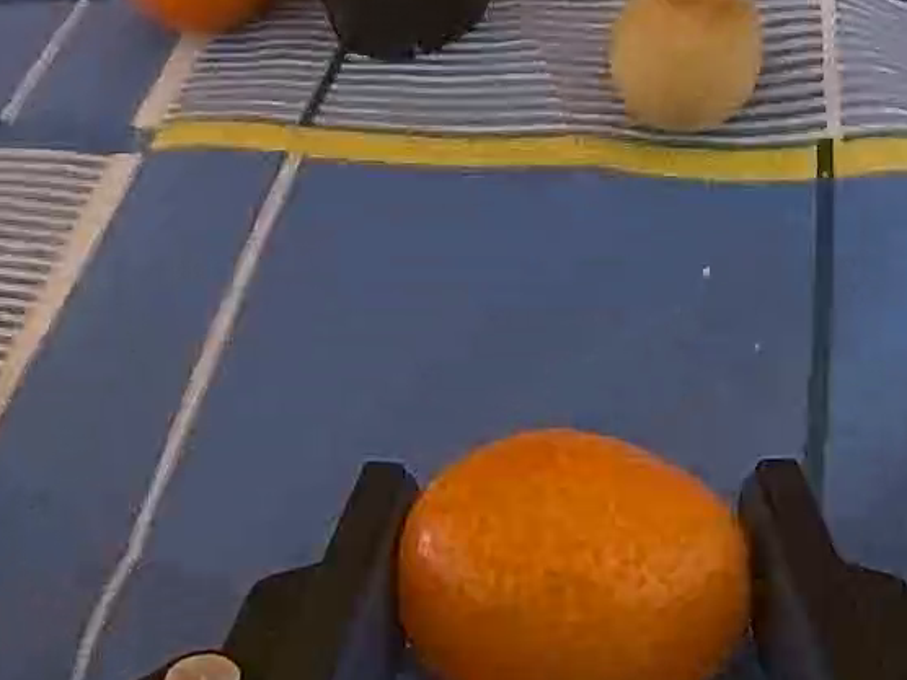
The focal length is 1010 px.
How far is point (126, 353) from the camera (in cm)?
15.1
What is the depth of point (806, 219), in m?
0.15
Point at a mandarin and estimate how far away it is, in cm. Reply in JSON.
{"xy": [573, 574], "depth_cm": 9.2}
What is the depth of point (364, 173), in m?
0.17
